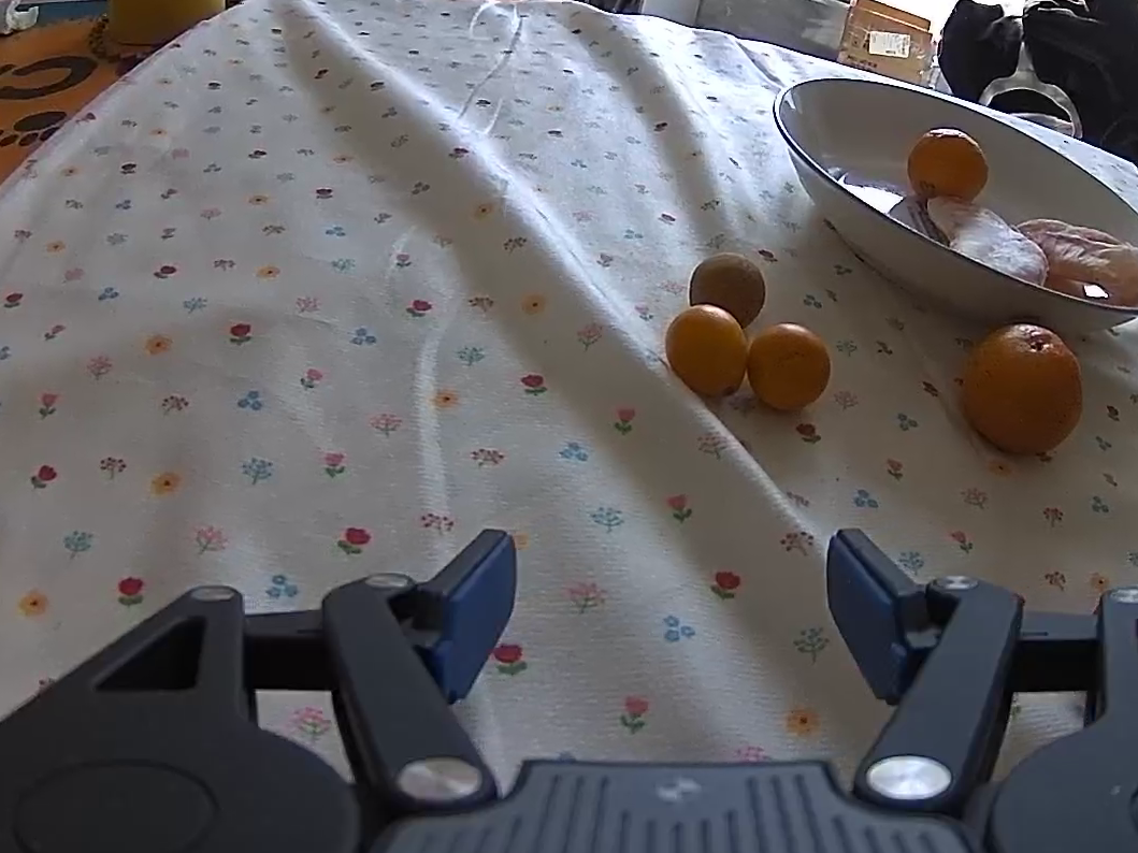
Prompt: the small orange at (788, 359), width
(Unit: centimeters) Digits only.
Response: 2.4

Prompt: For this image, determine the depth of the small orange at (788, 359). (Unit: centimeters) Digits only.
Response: 23.0

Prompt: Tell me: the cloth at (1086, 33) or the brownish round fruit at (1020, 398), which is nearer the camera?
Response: brownish round fruit

